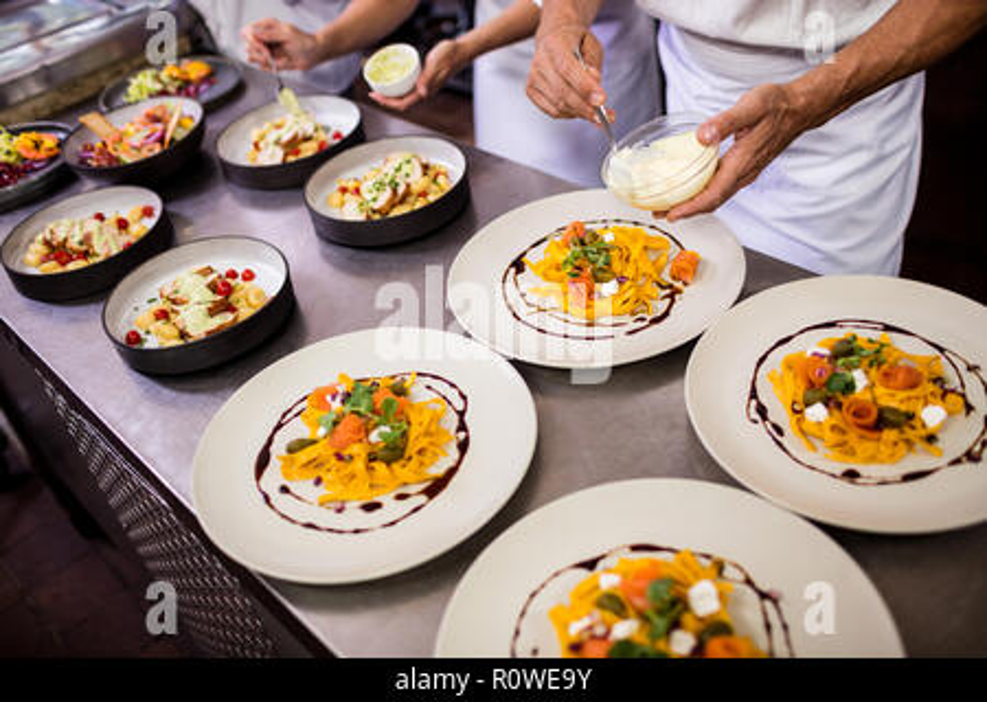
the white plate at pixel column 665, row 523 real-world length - 27.4 cm
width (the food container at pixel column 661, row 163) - 9.9 cm
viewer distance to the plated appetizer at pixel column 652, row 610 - 71.3 cm
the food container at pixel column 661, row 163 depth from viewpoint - 96.0 cm
